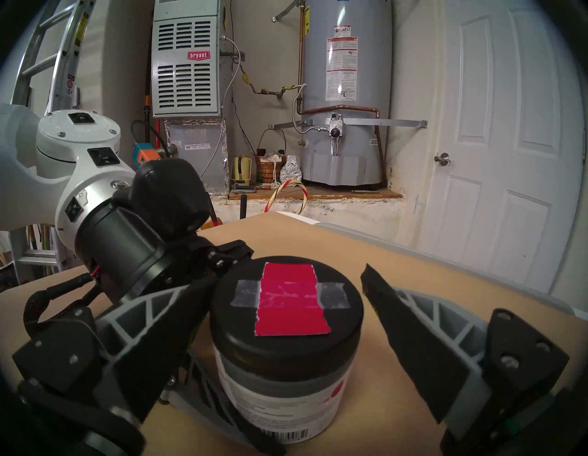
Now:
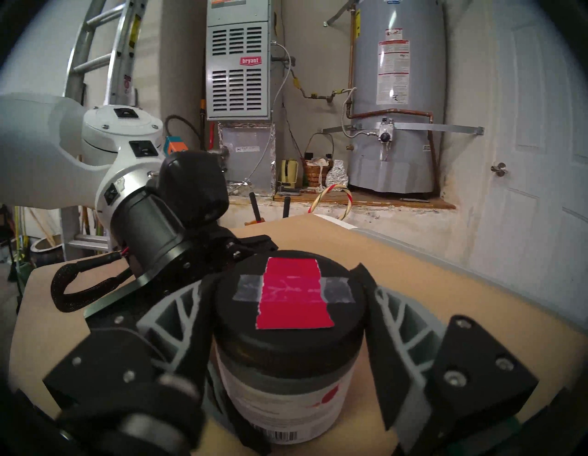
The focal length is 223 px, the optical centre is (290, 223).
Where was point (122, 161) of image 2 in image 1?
[82, 171]
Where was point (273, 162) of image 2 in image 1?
[225, 159]
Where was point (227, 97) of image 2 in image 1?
[174, 92]
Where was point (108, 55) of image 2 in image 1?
[54, 56]
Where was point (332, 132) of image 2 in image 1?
[284, 128]
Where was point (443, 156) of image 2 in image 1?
[388, 149]
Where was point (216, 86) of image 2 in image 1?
[163, 82]
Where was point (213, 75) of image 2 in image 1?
[159, 70]
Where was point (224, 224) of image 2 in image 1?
hidden
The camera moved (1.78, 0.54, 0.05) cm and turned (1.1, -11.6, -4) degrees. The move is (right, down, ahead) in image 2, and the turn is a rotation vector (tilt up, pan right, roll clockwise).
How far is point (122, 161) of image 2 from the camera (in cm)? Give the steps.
Match in image 1: (82, 171)
Lens distortion: too large to triangulate
Depth ~ 15.6 cm
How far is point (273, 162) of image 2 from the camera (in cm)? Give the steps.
Match in image 1: (225, 159)
Lens distortion: small
Corrected for the turn = (225, 159) rotated by (-1.1, 11.6, 4) degrees = (276, 163)
Parallax in x = 276 - 273 = 3 px, too small to triangulate
Depth ~ 139.7 cm
